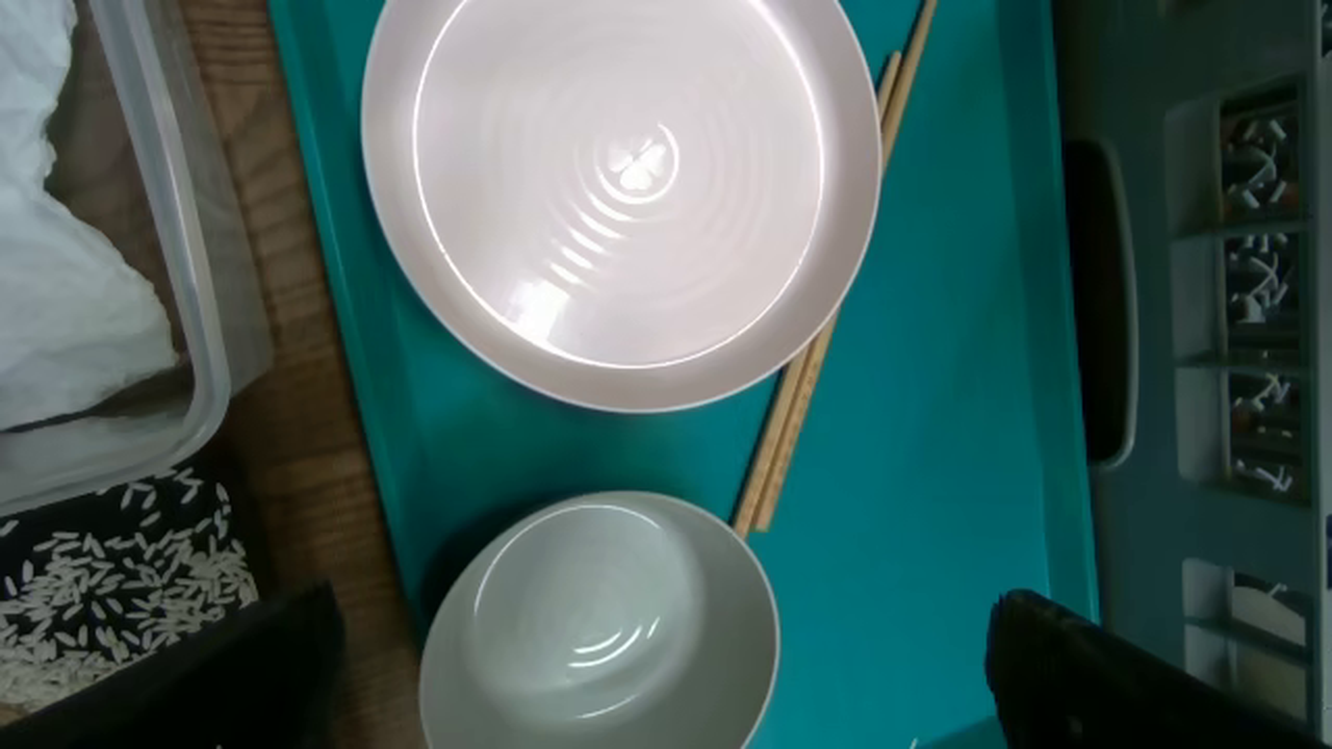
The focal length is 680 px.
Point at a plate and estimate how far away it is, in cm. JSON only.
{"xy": [621, 144], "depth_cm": 25.2}
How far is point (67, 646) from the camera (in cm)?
21.5
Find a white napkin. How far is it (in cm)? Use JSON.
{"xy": [86, 329], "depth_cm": 20.3}
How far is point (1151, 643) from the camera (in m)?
0.323
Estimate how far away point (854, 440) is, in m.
0.298
